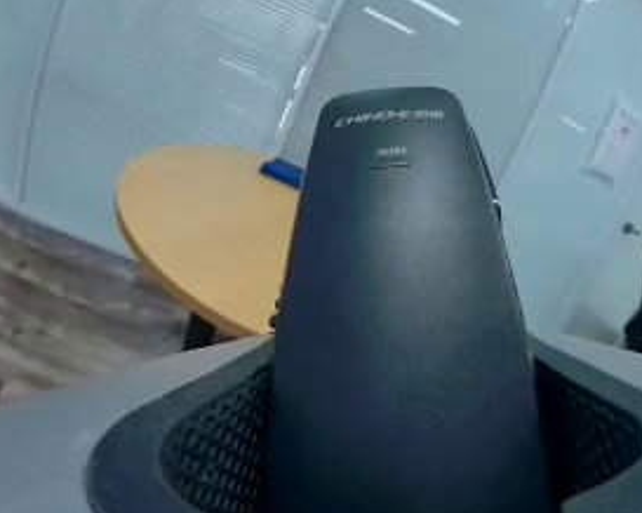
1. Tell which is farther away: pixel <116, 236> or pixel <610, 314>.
pixel <610, 314>
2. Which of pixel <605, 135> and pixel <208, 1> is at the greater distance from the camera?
pixel <605, 135>
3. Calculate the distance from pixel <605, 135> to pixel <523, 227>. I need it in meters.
around 0.72m
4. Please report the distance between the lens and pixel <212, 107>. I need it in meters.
around 1.31m
